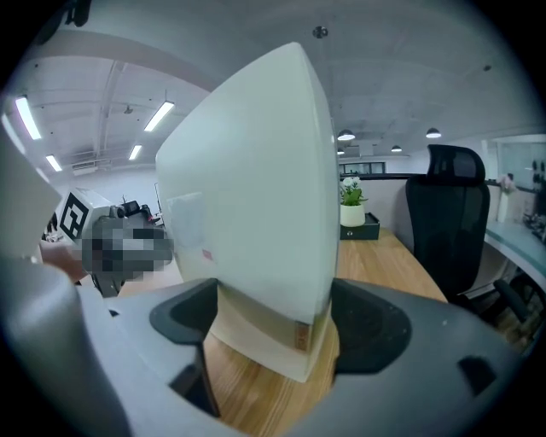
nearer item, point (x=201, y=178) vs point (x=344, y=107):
Point (x=201, y=178).
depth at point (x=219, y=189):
6.6 centimeters.
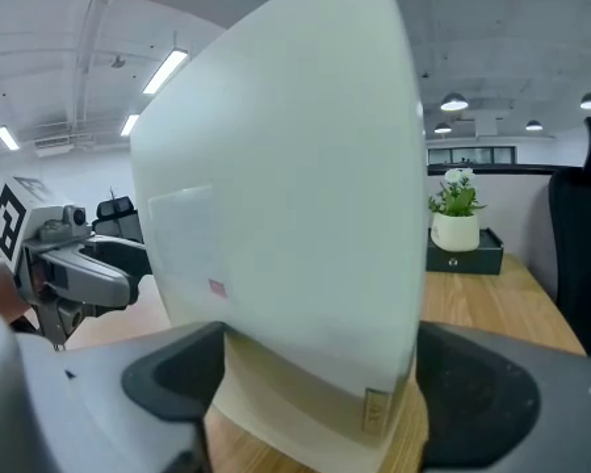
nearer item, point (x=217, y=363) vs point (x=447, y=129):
Point (x=217, y=363).
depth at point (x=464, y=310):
27.5 centimeters.
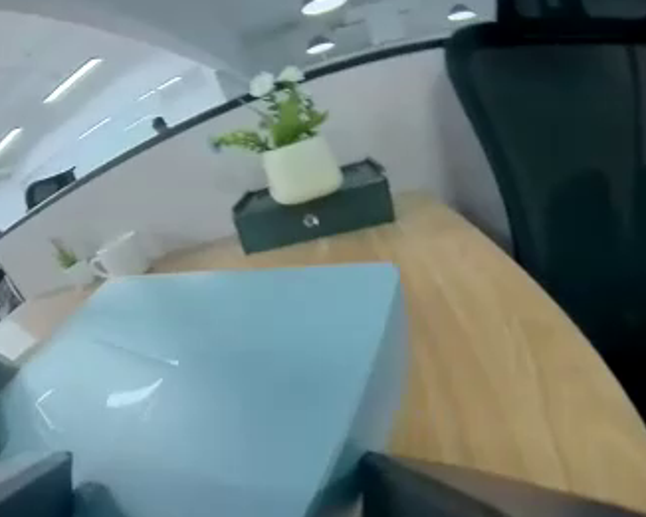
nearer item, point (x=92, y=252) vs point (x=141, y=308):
Point (x=141, y=308).
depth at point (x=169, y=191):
57.2 centimeters.
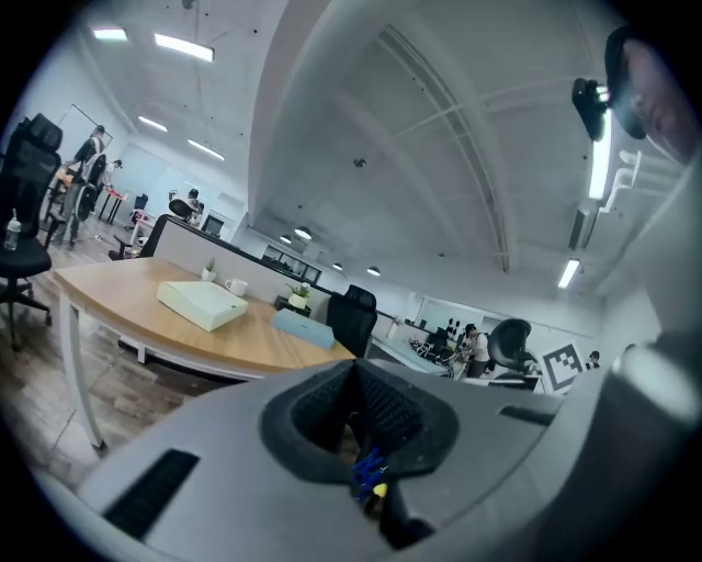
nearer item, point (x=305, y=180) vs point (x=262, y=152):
Point (x=262, y=152).
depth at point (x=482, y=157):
154.0 centimeters.
